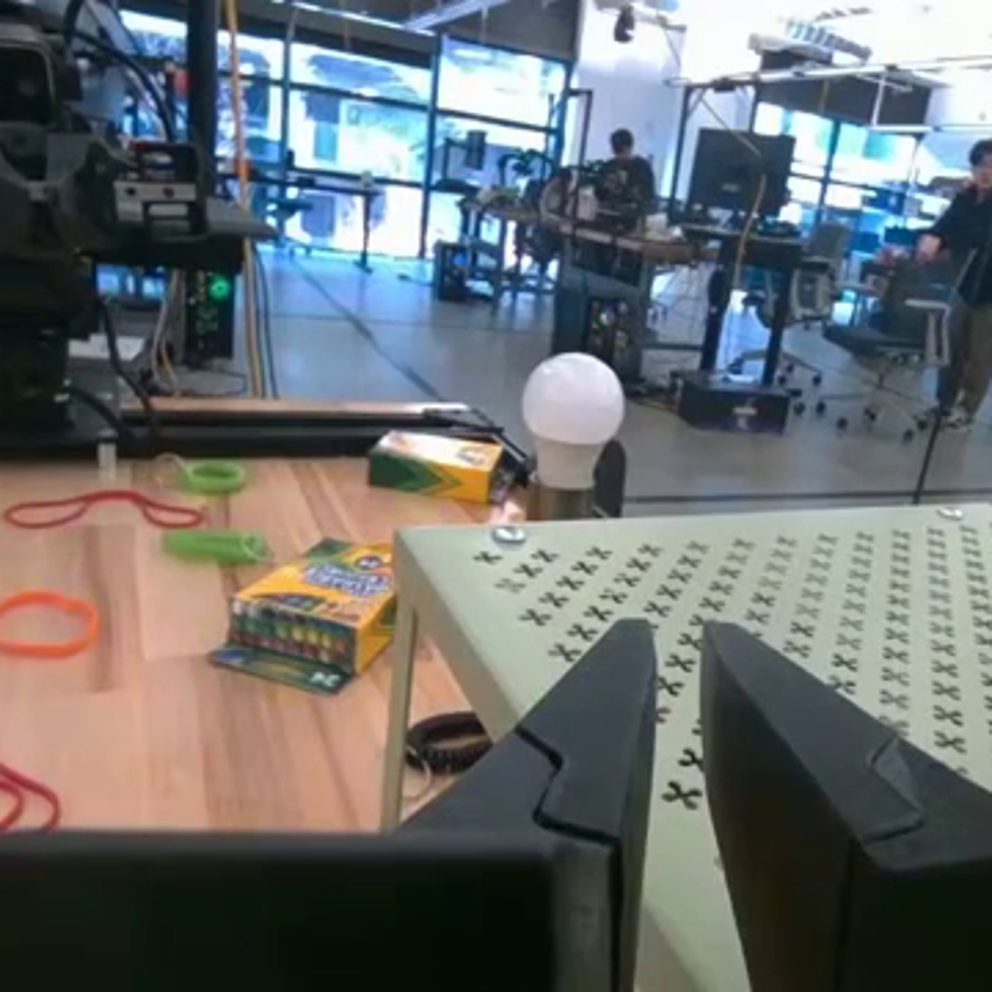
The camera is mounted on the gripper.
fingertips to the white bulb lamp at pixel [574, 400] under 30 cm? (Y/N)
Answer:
N.
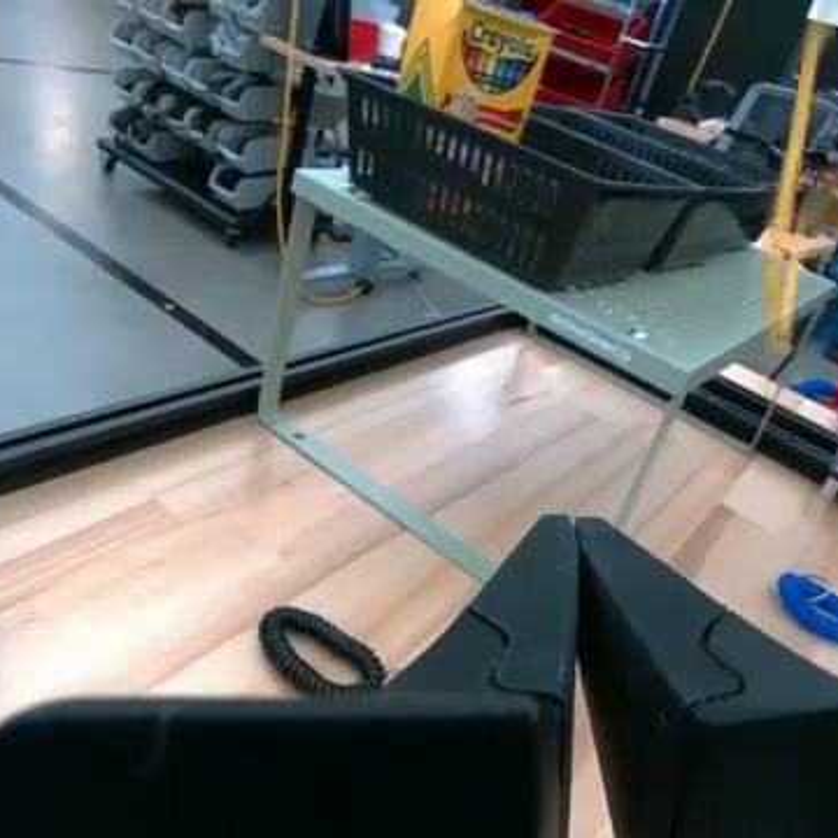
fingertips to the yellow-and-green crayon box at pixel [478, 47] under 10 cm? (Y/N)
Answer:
N.
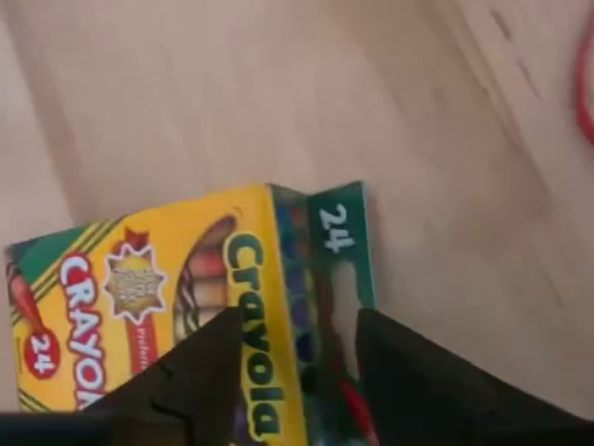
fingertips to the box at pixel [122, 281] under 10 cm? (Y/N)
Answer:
Y.
